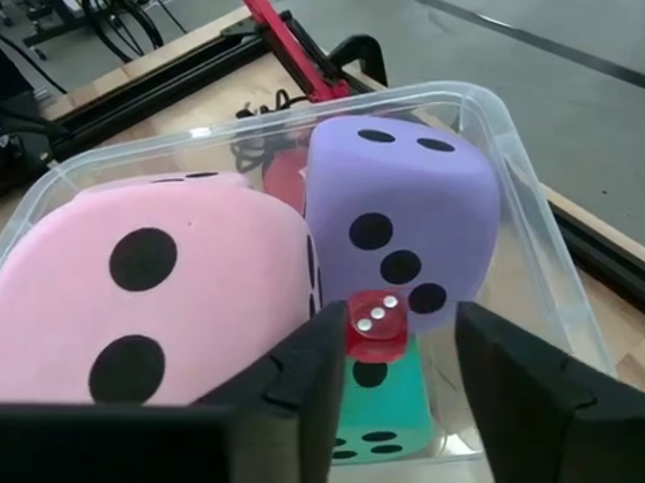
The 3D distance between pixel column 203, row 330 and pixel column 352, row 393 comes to 11.6 cm.
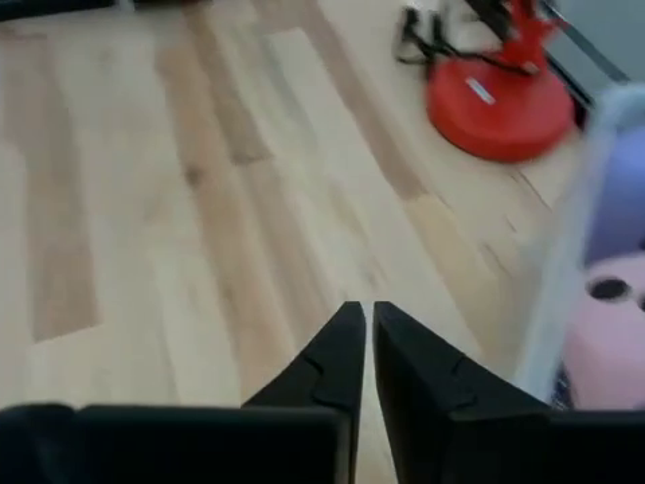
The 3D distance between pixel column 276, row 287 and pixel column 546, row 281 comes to 20.7 cm.
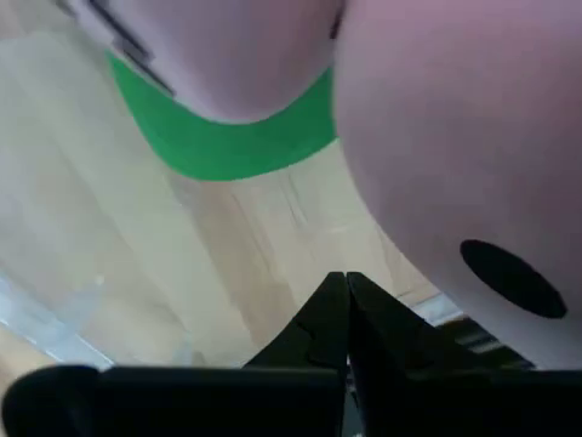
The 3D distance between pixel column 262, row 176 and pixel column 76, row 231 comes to 12.2 cm.
